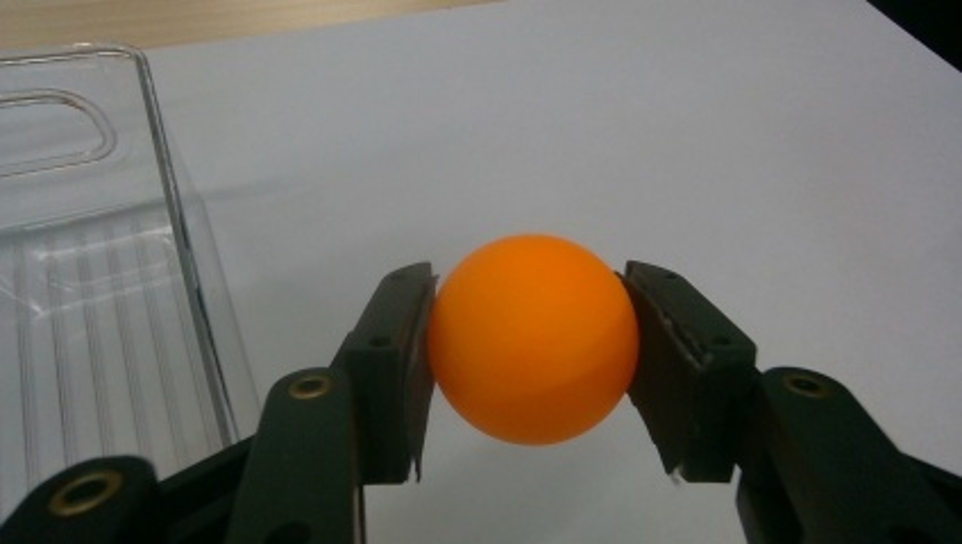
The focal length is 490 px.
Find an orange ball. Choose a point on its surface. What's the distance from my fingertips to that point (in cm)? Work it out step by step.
Where the fingertips would meet: pixel (523, 304), depth ≈ 11.4 cm
Orange ball: pixel (532, 325), depth ≈ 7.3 cm
Ahead = object depth - fingertip depth = 7.3 - 11.4 = -4.1 cm
Right of the fingertips ≈ -0.2 cm
Down from the fingertips ≈ 0.0 cm
Distance = √(ahead² + right² + down²) = √((-4.1)² + (-0.2)² + 0.0²) = 4.1 cm
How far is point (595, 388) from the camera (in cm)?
7.7
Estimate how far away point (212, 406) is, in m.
0.180
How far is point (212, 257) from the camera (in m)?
0.209
